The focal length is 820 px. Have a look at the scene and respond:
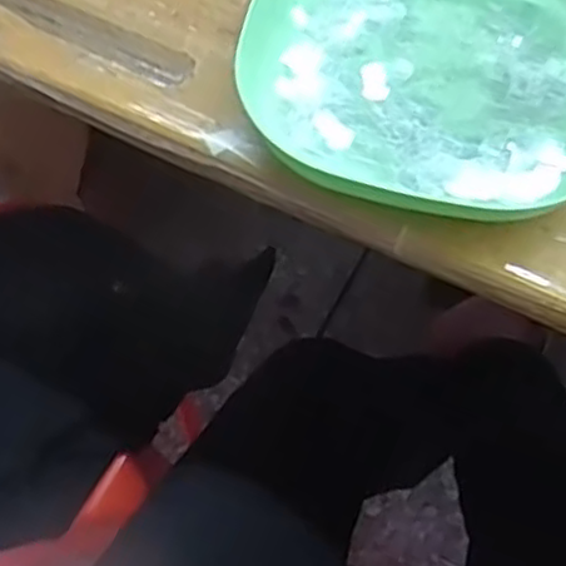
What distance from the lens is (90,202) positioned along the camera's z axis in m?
1.003

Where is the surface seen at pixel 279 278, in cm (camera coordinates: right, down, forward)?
(-0.5, -0.6, 114.5)

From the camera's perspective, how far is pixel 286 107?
1.015 ft

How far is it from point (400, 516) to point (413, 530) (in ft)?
0.076

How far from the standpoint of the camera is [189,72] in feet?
1.083

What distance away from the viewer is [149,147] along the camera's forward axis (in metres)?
0.325

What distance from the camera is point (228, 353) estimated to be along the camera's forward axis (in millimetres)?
728

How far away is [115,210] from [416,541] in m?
0.546

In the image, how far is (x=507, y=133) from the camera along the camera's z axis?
0.308 metres

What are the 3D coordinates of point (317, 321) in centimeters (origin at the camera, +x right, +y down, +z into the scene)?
(4.7, 5.3, 112.9)

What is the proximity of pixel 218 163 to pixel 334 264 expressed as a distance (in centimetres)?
84.9

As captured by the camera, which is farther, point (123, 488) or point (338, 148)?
point (123, 488)

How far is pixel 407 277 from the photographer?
1.032 metres

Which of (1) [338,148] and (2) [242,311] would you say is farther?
(2) [242,311]

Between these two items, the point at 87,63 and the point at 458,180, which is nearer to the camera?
the point at 458,180

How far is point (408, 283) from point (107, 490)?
561 millimetres

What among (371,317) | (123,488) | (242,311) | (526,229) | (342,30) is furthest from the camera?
(371,317)

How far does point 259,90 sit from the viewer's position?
0.997ft

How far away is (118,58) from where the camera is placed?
333 millimetres

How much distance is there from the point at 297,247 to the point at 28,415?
2.133 ft

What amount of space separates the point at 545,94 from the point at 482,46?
0.033 metres

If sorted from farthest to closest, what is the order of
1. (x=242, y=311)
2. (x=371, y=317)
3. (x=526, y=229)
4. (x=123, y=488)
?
(x=371, y=317)
(x=242, y=311)
(x=123, y=488)
(x=526, y=229)

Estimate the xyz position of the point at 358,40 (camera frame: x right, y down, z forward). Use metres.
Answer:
(0.030, -0.096, 0.330)
